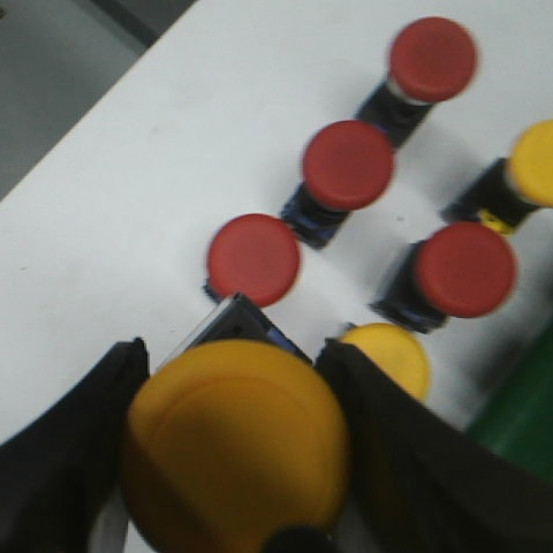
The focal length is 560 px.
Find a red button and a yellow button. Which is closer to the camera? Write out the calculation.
Red button: pixel (252, 259), depth ≈ 22.1 cm
Yellow button: pixel (235, 455), depth ≈ 9.2 cm
Compare the depths: 9.2 < 22.1
Closer: yellow button
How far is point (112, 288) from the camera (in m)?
0.293
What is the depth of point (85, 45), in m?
1.137
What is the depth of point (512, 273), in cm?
22.0
